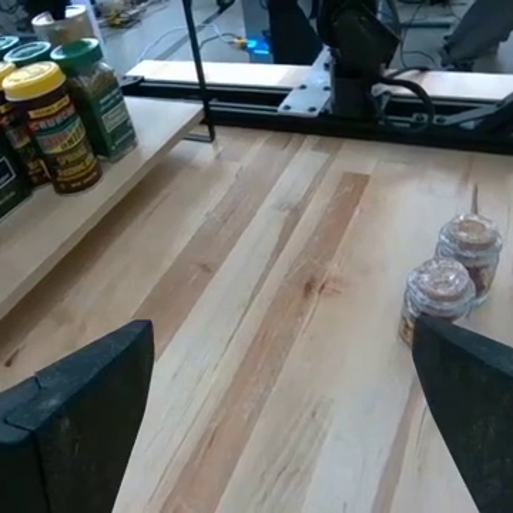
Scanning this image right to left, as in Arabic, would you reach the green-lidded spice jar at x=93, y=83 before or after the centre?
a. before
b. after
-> b
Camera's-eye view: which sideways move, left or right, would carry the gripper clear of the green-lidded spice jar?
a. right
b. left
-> a
